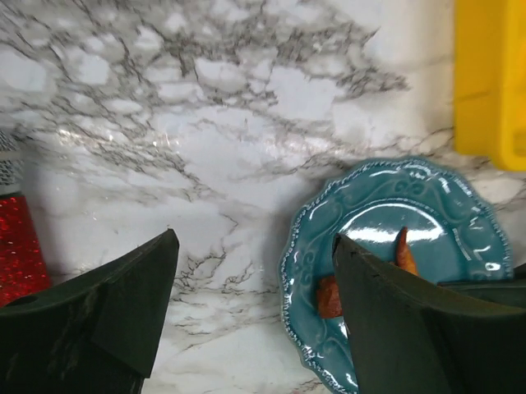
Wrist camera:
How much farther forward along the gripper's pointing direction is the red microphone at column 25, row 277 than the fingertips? 0.011 meters
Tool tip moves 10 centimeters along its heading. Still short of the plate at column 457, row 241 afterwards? nope
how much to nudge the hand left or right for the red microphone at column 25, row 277 0.146 meters to the left
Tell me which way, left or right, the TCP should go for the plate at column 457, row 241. right
